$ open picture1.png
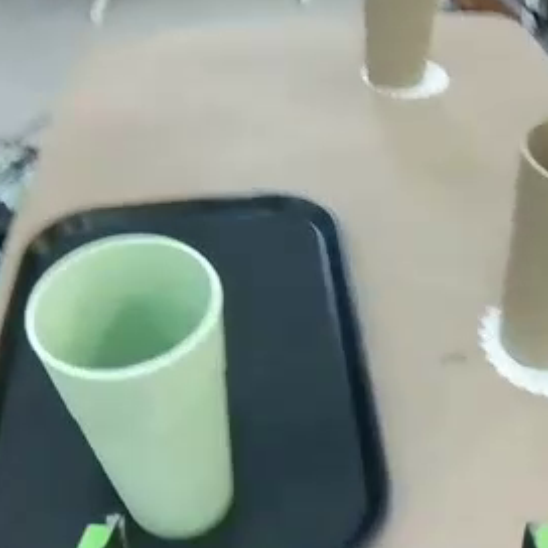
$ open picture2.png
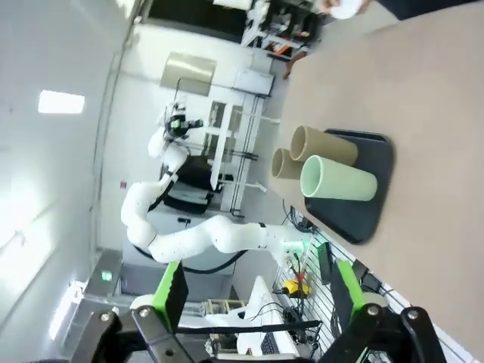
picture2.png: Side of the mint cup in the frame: right.
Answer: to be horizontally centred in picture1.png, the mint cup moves right.
